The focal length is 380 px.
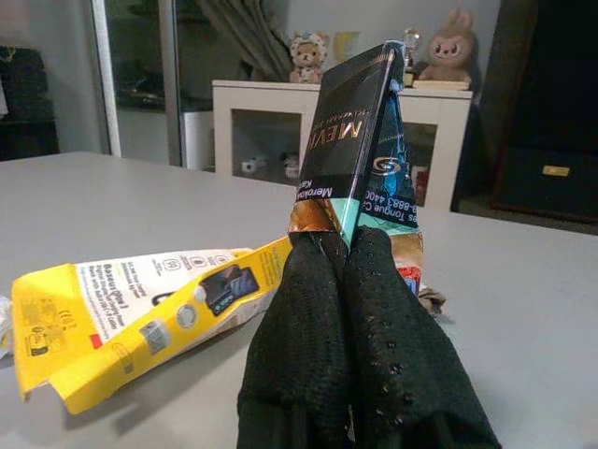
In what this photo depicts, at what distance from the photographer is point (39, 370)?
19.8 cm

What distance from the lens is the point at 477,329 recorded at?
30.7cm

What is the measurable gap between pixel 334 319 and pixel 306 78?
1.388 meters

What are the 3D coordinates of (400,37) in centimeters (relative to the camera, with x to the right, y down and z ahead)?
(32.4, -61.7, 125.9)

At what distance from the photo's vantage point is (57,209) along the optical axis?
0.524 meters

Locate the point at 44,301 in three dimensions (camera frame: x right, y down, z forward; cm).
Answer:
(-17.0, 5.2, 24.8)

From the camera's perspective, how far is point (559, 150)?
0.908 m

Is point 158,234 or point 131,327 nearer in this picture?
point 131,327

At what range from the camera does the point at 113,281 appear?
0.923 feet

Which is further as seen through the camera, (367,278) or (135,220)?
(135,220)

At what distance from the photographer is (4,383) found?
23.0 cm

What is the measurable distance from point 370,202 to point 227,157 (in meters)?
1.197

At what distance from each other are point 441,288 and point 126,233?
1.186ft

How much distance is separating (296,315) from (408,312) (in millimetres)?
20

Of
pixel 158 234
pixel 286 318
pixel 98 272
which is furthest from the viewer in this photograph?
pixel 158 234

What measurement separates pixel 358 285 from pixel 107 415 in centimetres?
20.6

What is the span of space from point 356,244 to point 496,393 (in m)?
0.211

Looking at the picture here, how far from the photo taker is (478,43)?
46.58 inches

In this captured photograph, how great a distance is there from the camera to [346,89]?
11.3 centimetres

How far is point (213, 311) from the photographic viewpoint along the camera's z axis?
0.839 ft

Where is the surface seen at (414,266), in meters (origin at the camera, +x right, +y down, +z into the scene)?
(0.035, 0.013, 0.118)

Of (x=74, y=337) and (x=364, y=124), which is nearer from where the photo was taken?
(x=364, y=124)

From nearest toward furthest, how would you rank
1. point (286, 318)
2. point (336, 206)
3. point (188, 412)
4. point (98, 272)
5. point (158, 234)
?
point (286, 318)
point (336, 206)
point (188, 412)
point (98, 272)
point (158, 234)
